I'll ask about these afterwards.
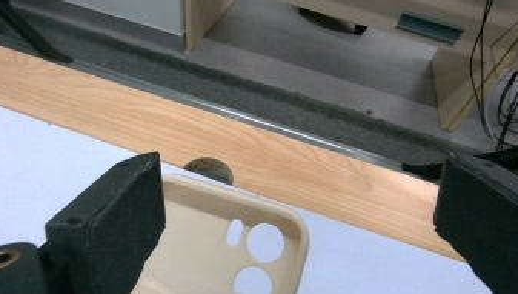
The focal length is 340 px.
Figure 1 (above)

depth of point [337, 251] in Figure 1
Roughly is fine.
10 in.
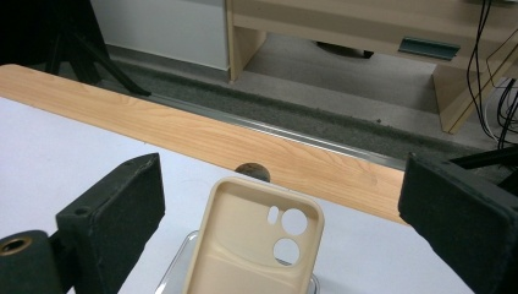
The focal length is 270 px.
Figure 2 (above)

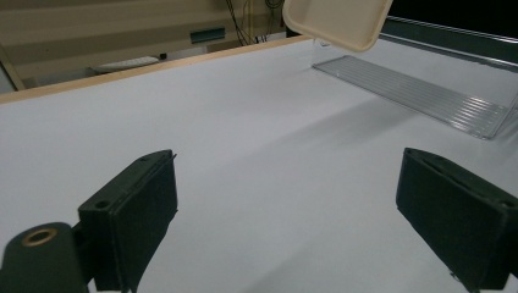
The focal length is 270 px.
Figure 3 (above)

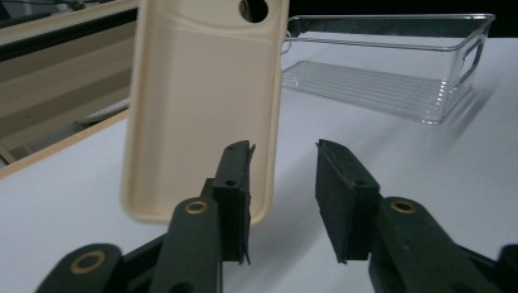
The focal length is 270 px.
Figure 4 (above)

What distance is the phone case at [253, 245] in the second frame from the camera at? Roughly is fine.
7 in.
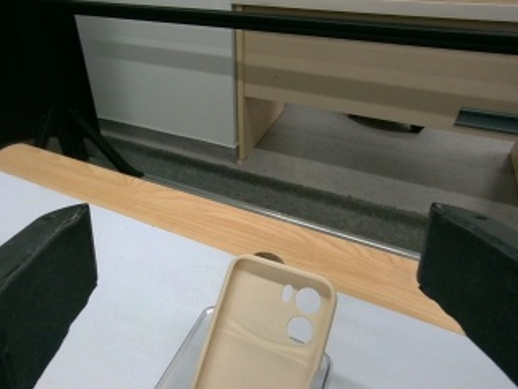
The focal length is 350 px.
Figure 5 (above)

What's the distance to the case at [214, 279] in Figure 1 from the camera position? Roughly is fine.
6 in.
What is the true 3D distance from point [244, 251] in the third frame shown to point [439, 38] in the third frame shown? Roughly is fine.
14 in.
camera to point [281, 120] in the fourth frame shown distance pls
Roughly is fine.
13 in.
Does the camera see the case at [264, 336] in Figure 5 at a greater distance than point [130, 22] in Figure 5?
No.
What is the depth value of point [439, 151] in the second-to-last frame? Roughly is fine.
9 in.
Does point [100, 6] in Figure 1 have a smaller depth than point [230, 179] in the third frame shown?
No.
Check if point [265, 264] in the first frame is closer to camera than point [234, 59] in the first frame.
Yes.
